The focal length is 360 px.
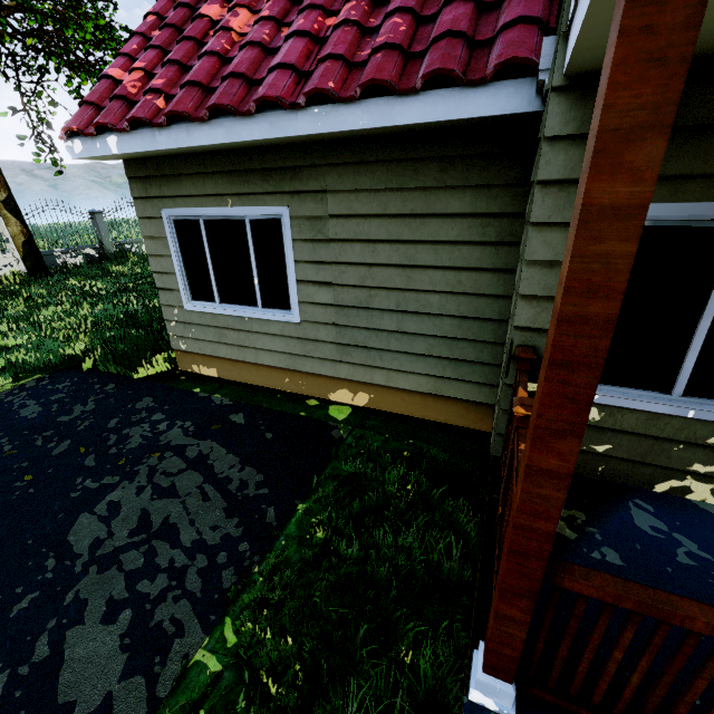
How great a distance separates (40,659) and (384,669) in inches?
86.3

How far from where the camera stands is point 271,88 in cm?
313

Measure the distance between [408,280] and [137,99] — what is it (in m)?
3.68

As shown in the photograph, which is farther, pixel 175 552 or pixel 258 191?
pixel 258 191

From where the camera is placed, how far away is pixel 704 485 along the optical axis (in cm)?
268

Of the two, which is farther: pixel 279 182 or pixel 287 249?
pixel 287 249

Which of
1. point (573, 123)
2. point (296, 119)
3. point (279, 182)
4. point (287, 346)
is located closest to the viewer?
point (573, 123)

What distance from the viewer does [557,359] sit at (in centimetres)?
97

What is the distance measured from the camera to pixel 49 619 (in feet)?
8.08

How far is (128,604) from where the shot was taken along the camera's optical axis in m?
2.53

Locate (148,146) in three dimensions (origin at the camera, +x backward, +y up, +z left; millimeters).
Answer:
(-3896, 2295, 2271)

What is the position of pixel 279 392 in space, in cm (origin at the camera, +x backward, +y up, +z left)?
(-553, -54, 120)

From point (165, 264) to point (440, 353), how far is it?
408 cm

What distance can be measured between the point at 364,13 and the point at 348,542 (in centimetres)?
460

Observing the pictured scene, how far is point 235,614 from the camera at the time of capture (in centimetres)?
245

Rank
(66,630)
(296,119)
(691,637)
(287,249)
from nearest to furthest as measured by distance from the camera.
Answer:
(691,637) < (66,630) < (296,119) < (287,249)

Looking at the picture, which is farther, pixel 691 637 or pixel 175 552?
pixel 175 552

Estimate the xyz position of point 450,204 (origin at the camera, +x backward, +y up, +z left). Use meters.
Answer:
(-3.40, 1.45, -0.89)

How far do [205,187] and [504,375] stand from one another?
13.3 feet

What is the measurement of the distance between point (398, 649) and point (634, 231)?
2.35m

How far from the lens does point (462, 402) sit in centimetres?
421

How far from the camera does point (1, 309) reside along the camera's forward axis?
888 centimetres

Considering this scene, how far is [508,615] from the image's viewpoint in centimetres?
143
